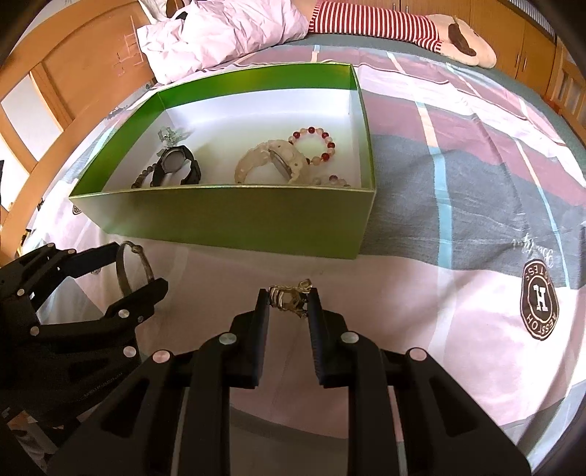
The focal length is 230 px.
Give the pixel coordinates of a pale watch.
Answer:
(273,164)

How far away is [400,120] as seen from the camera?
0.238 m

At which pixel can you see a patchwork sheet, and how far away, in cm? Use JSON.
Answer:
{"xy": [457, 190], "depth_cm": 17.3}

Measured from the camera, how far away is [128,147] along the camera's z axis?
219 millimetres

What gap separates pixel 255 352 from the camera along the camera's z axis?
73 mm

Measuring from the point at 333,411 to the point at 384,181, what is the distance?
18.9 cm

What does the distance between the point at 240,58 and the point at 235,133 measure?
0.439m

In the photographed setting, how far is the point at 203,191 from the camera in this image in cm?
11.3

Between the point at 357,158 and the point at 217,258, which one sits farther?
the point at 357,158

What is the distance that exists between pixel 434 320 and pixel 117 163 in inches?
14.01

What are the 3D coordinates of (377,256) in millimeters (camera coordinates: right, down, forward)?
(63, 13, 154)

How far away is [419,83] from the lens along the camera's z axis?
12.02 inches

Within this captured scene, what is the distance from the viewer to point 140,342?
0.142m

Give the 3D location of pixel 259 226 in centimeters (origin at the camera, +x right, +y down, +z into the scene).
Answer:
(-1.9, -0.7, 13.7)

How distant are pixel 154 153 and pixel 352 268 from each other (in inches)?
11.86

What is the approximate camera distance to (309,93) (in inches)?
9.20

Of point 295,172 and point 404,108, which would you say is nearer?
point 295,172

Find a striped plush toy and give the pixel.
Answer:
[385, 26]

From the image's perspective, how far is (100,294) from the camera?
16.7cm

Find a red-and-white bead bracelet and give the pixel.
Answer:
(313, 143)

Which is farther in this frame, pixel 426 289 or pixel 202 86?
pixel 202 86
